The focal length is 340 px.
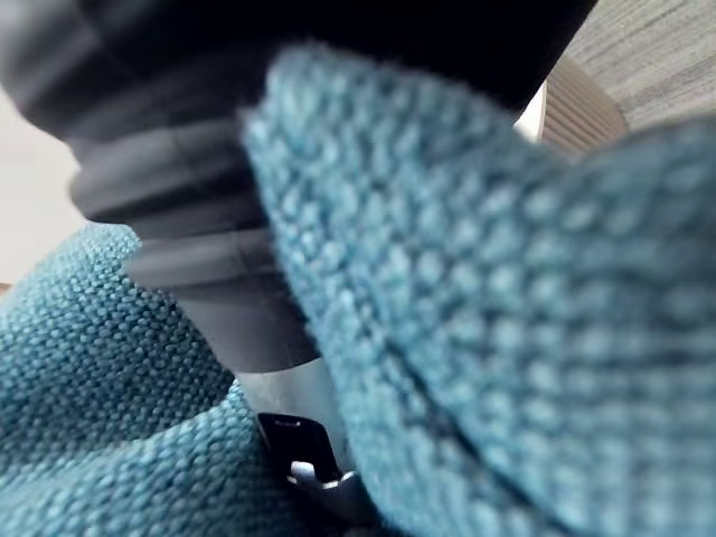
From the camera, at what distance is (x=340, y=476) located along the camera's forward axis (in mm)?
72

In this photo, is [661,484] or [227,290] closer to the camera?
[661,484]

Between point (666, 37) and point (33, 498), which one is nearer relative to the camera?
point (33, 498)

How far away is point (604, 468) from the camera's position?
1.63 inches

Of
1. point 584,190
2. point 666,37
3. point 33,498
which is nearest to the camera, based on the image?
point 584,190

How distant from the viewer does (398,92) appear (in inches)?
1.49

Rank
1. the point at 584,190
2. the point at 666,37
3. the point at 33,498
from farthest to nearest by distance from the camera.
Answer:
the point at 666,37 → the point at 33,498 → the point at 584,190

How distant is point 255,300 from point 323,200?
0.03m

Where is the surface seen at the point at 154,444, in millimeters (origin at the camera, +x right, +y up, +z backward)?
(-40, -34, -70)

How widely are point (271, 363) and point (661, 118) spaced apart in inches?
25.59

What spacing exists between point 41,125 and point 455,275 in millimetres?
75

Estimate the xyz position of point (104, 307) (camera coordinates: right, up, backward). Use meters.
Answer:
(-0.055, -0.006, -0.076)

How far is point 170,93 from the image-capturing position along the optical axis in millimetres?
42

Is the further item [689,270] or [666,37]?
[666,37]

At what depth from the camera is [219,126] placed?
44 mm

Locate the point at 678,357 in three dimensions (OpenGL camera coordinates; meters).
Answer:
(0.042, -0.010, -0.042)

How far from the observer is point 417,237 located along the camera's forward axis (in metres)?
0.05

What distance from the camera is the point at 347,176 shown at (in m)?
0.04

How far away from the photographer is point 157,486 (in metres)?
0.06

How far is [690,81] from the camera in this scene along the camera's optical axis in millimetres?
444

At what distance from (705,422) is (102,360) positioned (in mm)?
100

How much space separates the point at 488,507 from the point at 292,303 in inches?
1.70
